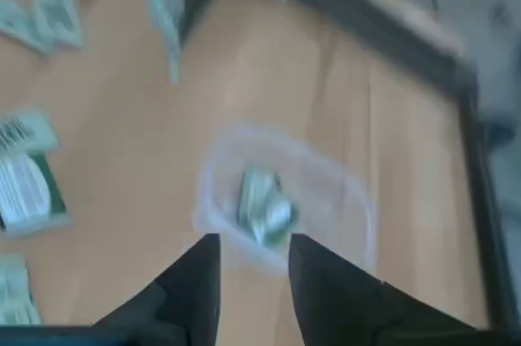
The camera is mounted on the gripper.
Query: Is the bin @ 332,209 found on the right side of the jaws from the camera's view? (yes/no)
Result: Yes.
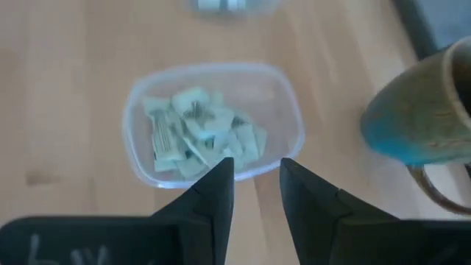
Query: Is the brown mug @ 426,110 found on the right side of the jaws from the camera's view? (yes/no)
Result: Yes.
